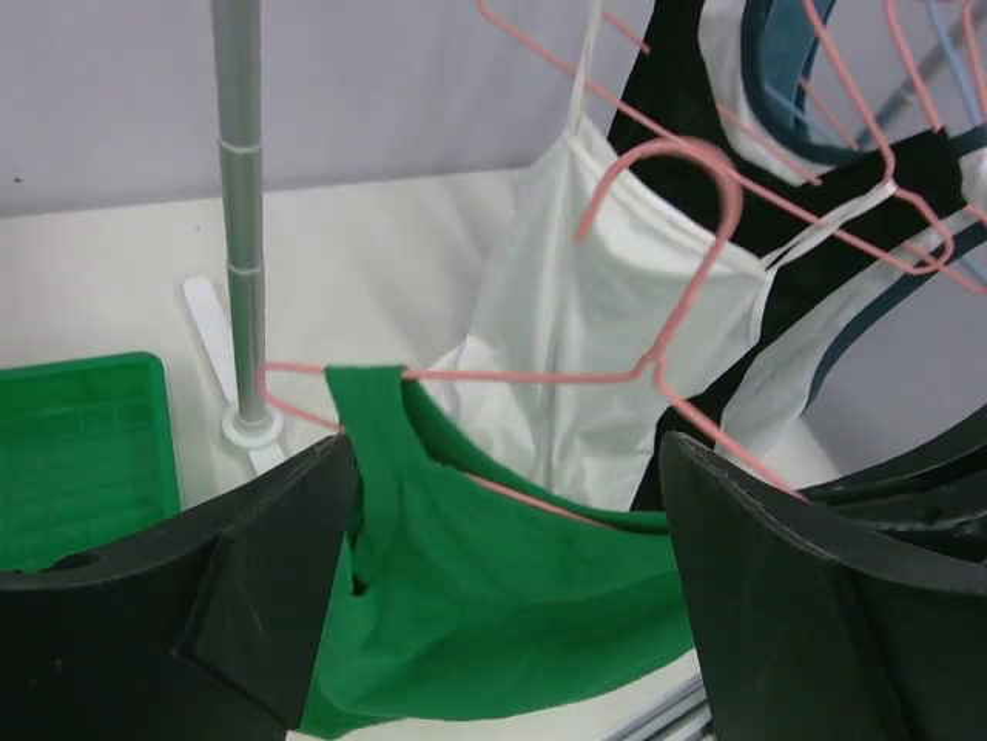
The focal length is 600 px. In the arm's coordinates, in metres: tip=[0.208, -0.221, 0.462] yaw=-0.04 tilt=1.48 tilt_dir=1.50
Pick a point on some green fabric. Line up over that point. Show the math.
Green fabric: pixel (481, 605)
Going straight down, the gripper lands at: (368, 656)
Gap right in the image ~ 0.059 m
Gap up in the image ~ 0.023 m
Image right, in the arm's axes = (cos(yaw), sin(yaw)) = (cos(-0.04), sin(-0.04)) = (0.999, -0.040)
Image up, in the arm's axes = (-sin(yaw), cos(yaw)) = (0.040, 0.999)
Move = gap right * image right + gap up * image up = 0.059 * (0.999, -0.040) + 0.023 * (0.040, 0.999) = (0.060, 0.021) m
Goal = tip + move = (0.208, -0.221) + (0.060, 0.021) = (0.268, -0.200) m
Length of the move = sqrt(0.060**2 + 0.021**2) = 0.064 m
Lined up to begin with (within 0.02 m)? 0.064 >= 0.02, so no
